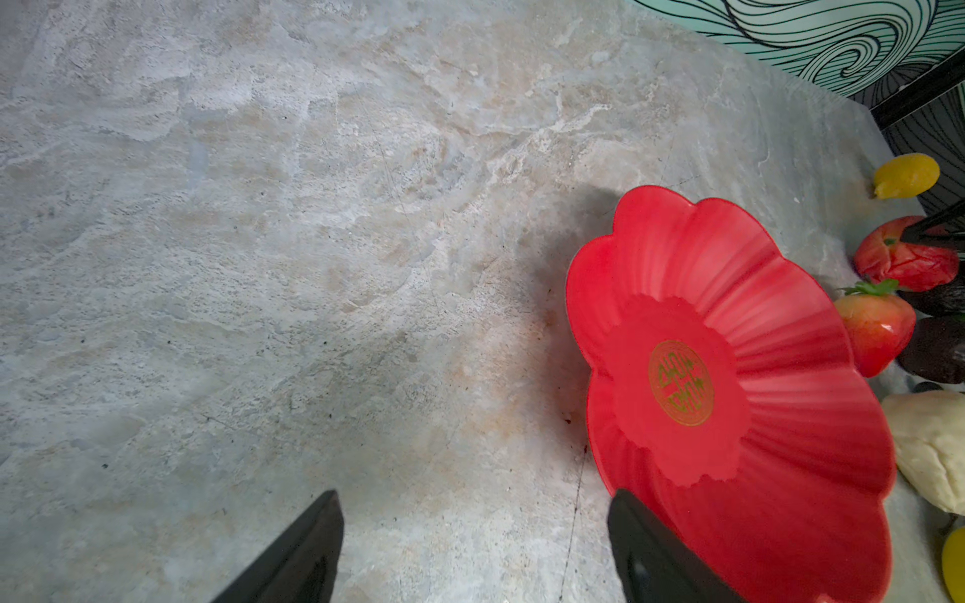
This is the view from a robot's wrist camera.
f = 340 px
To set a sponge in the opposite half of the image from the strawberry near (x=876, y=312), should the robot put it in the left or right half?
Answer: Left
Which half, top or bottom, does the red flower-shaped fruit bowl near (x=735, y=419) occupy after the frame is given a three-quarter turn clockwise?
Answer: Top
